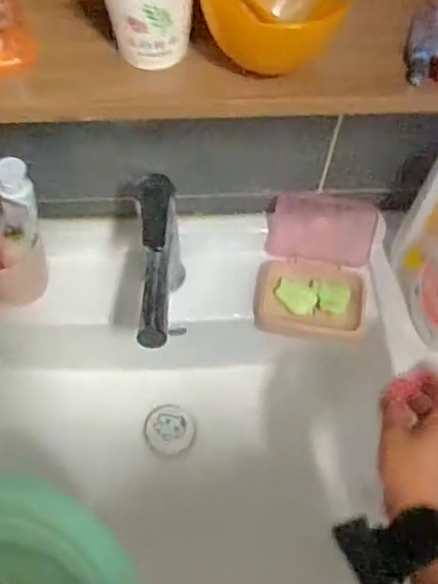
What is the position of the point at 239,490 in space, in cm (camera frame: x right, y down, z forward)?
(2.6, 25.7, 77.5)

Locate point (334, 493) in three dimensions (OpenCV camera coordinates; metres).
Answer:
(0.145, 0.252, 0.754)

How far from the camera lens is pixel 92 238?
0.74 metres

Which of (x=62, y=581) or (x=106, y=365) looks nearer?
(x=62, y=581)

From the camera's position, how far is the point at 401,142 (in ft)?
2.20

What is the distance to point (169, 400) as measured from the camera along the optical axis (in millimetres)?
792

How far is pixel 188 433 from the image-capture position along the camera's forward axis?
2.584 feet

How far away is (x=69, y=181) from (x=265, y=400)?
380 mm

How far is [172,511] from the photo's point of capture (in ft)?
2.49

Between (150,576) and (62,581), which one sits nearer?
(62,581)

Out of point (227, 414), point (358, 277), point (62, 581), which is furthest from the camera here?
point (227, 414)

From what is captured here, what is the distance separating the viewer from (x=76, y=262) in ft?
2.41

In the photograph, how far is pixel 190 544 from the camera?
0.75 meters

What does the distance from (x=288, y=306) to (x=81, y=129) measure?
320 mm

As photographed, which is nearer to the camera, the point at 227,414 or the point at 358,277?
the point at 358,277

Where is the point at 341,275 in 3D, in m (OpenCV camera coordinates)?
(0.148, -0.020, 0.720)

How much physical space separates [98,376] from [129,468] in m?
0.12

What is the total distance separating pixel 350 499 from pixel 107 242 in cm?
44.1

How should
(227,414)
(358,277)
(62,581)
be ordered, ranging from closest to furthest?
1. (62,581)
2. (358,277)
3. (227,414)

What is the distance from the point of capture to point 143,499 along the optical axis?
0.76 meters

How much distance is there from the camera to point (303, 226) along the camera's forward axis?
0.72 metres

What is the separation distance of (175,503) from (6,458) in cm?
21.9

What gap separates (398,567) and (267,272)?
14.45 inches
